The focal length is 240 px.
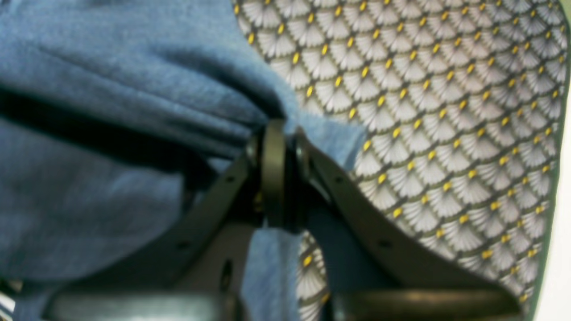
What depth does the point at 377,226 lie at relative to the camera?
0.06 metres

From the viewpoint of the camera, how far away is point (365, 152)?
0.19 metres

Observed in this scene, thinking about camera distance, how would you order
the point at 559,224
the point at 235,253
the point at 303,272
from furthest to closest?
the point at 559,224 > the point at 303,272 > the point at 235,253

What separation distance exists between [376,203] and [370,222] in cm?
12.8

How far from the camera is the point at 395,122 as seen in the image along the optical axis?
0.656 ft

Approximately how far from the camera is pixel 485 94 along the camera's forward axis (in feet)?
0.75

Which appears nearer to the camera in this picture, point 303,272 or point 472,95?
point 303,272

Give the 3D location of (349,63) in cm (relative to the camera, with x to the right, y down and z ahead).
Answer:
(5.2, -7.9, 19.9)

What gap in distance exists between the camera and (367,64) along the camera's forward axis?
0.667 ft

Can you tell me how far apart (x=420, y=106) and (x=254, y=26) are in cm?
15.2

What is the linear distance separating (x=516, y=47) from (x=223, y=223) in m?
0.34

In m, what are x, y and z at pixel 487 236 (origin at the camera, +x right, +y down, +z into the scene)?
(0.167, 0.063, 0.201)

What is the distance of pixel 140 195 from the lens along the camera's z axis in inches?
5.40

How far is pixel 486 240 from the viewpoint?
0.659ft

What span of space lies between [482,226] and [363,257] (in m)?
0.21

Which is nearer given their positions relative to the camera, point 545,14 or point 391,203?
point 391,203

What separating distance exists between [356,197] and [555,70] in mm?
343

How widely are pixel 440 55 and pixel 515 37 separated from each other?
0.350 feet

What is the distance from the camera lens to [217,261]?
64 mm

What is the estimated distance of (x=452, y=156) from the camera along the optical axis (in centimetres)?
20.7

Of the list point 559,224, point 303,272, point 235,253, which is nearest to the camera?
point 235,253

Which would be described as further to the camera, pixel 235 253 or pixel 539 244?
pixel 539 244

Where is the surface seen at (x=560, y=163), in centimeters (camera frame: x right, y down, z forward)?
(26.9, 0.3, 23.5)
